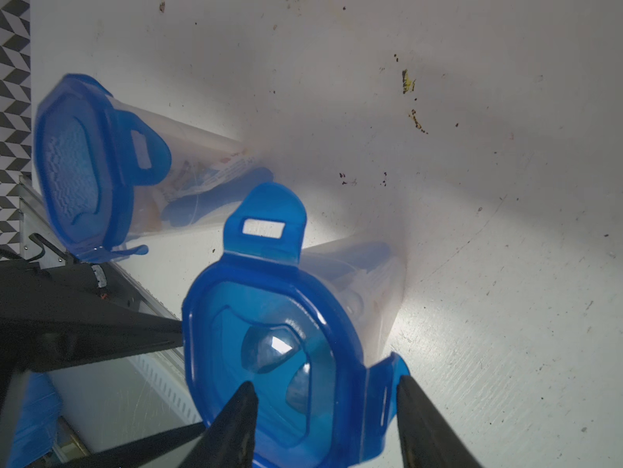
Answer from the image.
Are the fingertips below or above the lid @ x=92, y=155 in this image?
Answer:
below
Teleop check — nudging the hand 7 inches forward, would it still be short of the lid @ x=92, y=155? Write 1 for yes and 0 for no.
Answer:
0
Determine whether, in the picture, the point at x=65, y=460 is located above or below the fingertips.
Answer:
below
